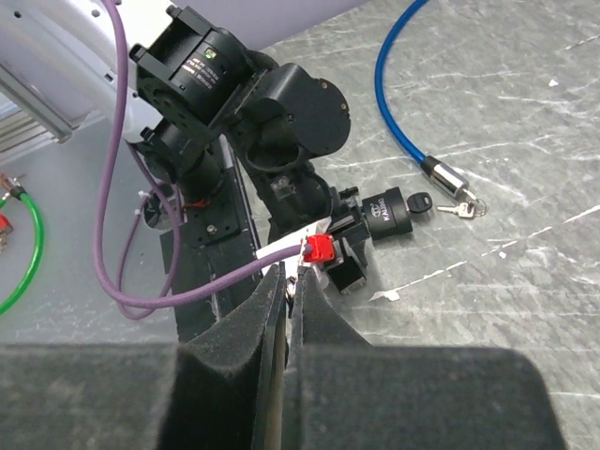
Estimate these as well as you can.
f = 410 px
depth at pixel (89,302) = 55.9 centimetres
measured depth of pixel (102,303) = 55.1 centimetres
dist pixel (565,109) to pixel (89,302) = 67.1 centimetres
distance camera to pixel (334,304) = 46.1 centimetres
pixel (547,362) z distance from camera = 37.5 centimetres
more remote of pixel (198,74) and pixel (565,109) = pixel (565,109)
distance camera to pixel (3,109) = 87.1 centimetres
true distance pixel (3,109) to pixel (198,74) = 80.3 centimetres
